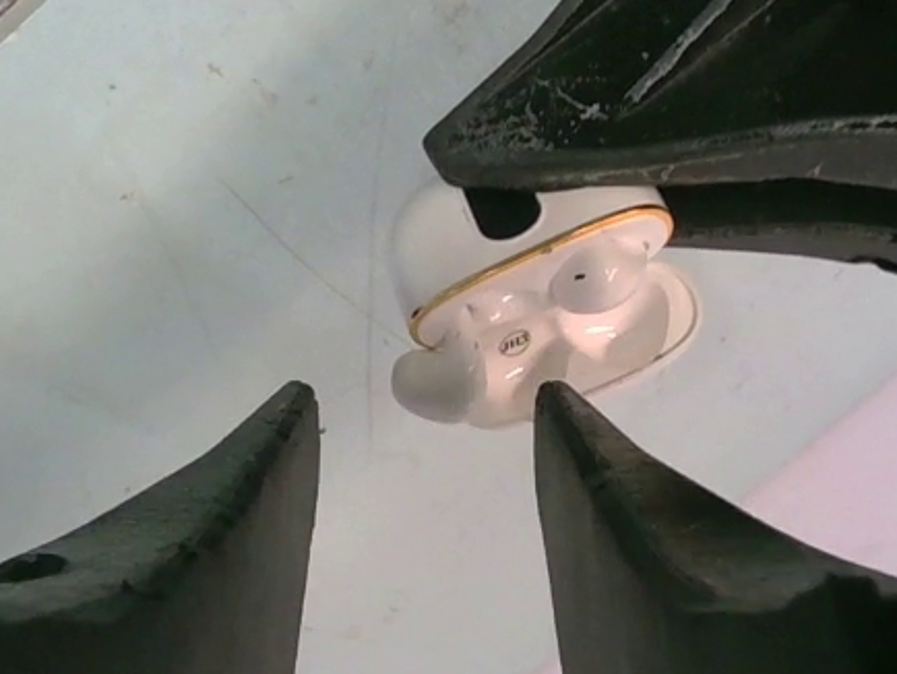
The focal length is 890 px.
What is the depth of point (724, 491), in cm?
76.8
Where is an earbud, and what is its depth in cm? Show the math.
Position in the image: (598, 276)
Edges: (567, 310), (630, 247)
Span in pixels = sqrt((630 - 567)^2 + (310 - 247)^2) = 89 px
Actual span ≈ 1.6 cm
Depth = focal length * actual span / span in pixels = 890 * 1.6 / 89 = 16.0 cm
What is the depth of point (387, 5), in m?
0.337
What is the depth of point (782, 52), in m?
0.151
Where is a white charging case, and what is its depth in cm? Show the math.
Position in the image: (495, 331)
Edges: (404, 305), (699, 305)
Span in pixels = 699 - 404 = 295 px
Actual span ≈ 5.8 cm
Depth = focal length * actual span / span in pixels = 890 * 5.8 / 295 = 17.5 cm
